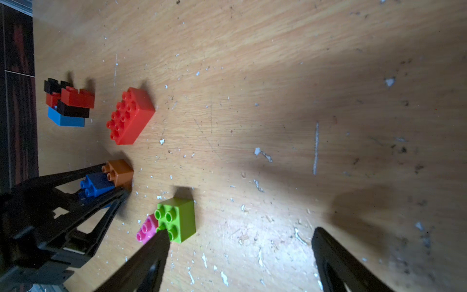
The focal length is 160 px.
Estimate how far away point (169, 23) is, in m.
0.18
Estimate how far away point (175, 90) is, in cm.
17.5
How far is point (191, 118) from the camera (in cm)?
16.4
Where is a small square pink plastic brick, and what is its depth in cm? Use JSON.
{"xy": [146, 232], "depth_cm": 16.7}
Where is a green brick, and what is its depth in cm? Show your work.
Location: (174, 214)
Endpoints: (158, 221), (194, 219)
Apparent size = √((194 − 158)² + (221 − 219)²) = 36 px
Real size ≈ 3.6 cm
Distance from the camera = focal length × real size / apparent size = 160 × 3.6 / 36 = 16.0 cm
